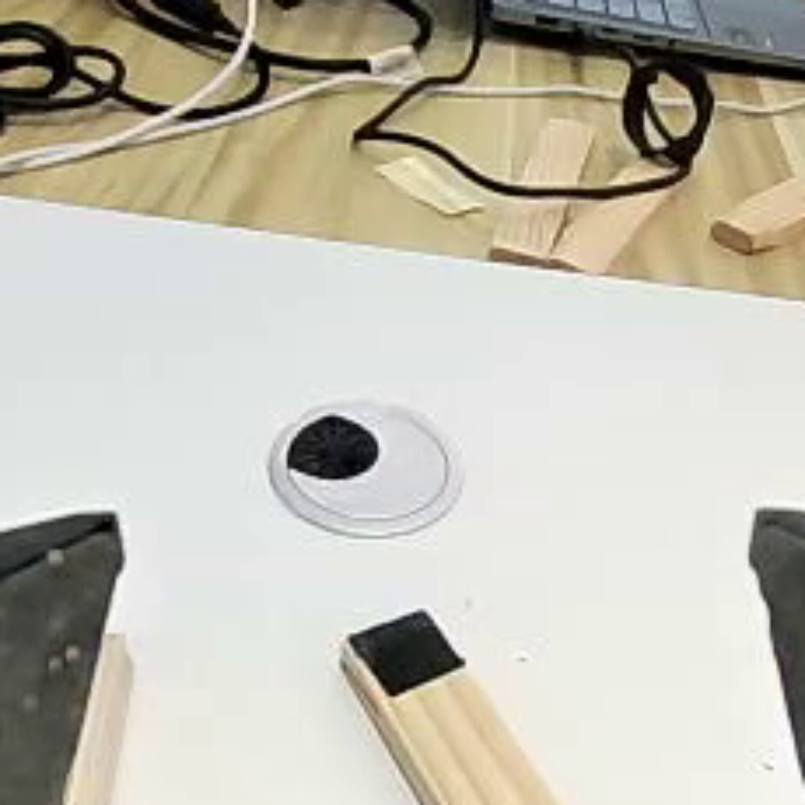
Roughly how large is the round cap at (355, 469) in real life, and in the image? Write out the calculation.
Physical size ≈ 5.5 cm
Edges: (271, 469), (460, 469)
Apparent size = 460 − 271 = 189 px
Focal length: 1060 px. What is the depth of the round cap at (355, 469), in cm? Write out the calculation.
Distance from the camera = focal length × physical size / apparent size = 1060 × 5.5 / 189 = 30.8 cm
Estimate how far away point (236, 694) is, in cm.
24.8
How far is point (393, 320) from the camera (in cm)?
36.6
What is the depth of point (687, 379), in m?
0.359
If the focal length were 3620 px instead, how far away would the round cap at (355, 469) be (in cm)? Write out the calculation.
Distance from the camera = focal length × physical size / apparent size = 3620 × 5.5 / 189 = 105.3 cm
